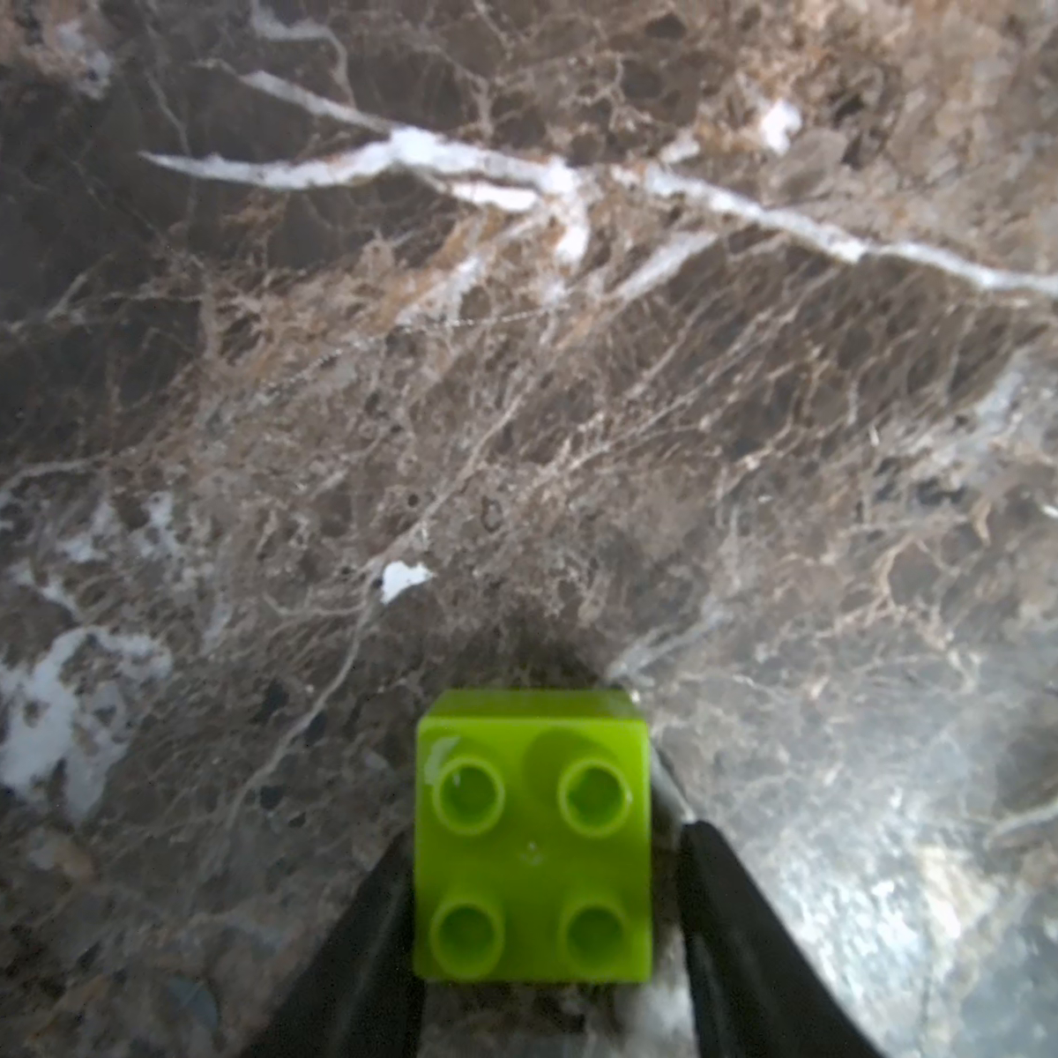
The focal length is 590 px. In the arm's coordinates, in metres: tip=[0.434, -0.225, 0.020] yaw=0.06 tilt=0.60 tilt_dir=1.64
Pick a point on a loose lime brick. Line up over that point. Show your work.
Loose lime brick: pixel (532, 879)
Going straight down, the gripper lands at: (547, 848)
Gap right in the image ≈ -0.003 m
Gap up in the image ≈ 0.004 m
Image right, in the arm's axes = (cos(yaw), sin(yaw)) = (cos(0.06), sin(0.06)) = (0.998, 0.060)
Image up, in the arm's axes = (-sin(yaw), cos(yaw)) = (-0.060, 0.998)
Move = gap right × image right + gap up × image up = -0.003 × (0.998, 0.060) + 0.004 × (-0.060, 0.998) = (-0.003, 0.004) m
New position = tip + move = (0.434, -0.225) + (-0.003, 0.004) = (0.431, -0.221) m
Length of the move = √((-0.003)² + 0.004²) = 0.005 m
Lined up already (within 0.02 m)? 0.005 < 0.02, so yes
